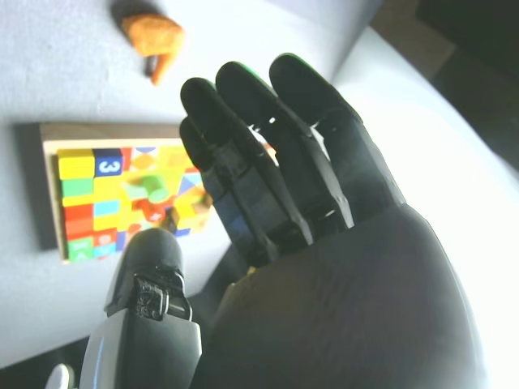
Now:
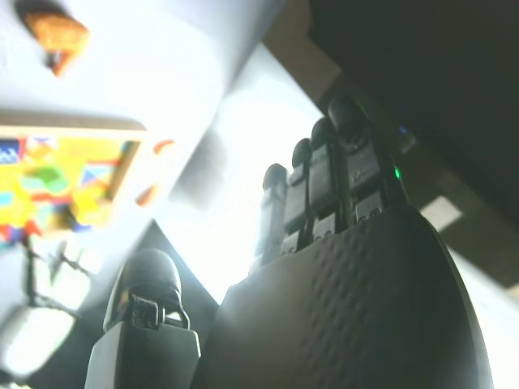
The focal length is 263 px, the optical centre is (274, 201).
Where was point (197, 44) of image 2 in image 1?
[296, 33]
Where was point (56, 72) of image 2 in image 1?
[154, 80]
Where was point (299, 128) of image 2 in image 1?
[416, 123]
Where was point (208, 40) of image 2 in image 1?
[308, 27]
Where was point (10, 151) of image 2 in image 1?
[115, 163]
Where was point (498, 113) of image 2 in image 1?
out of view
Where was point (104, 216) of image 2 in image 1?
[200, 222]
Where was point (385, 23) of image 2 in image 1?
out of view
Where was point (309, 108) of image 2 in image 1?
[431, 97]
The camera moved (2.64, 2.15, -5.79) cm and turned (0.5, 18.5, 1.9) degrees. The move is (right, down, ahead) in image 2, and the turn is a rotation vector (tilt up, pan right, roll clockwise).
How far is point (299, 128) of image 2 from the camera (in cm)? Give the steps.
Match in image 1: (416, 123)
Lens distortion: small
Corrected for the turn = (416, 123) rotated by (-0.5, -18.5, -1.9) degrees = (317, 131)
Shift in x = 317 - 299 = 18 px
Pixels from centre = 317 - 274 = 43 px
Depth = (focal length × move right - pixels from centre × move ahead) / shift = (263 × 2.64 - 43 × (-5.79)) / 18 = (694.32 - (-248.97)) / 18 = 943.29 / 18 = 52.4 cm
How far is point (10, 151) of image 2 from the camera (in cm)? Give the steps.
Match in image 1: (115, 163)
Lens distortion: too large to triangulate
Estimated depth ≈ 26.8 cm
